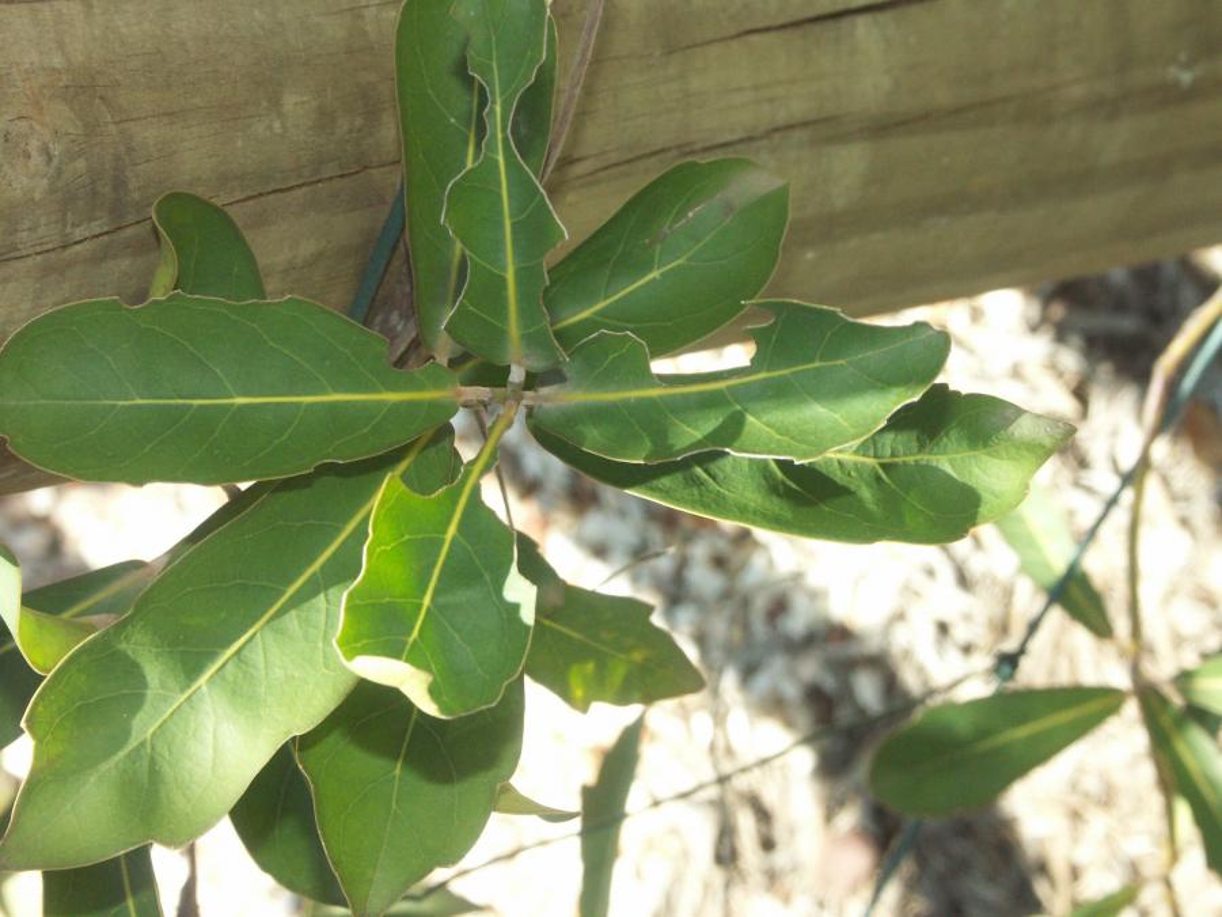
What's the camera's distance to the green wire at pixel [379, 260]? A rough figure will do. Tell me briefly.
Roughly 375 millimeters.
Tell me the distance between the green wire at pixel [379, 260] and point [832, 45]. A rough figure will do. Tell me briefly.
Straight line: 99 millimeters.
Does point [1085, 45] or the leaf midrib at pixel [255, 624] sit farther from the camera? Answer in a sentence.
Point [1085, 45] is further away.
Estimate depth: point [832, 45]. A rough figure will do. Answer in a sentence.
The camera is 395 millimeters from point [832, 45].
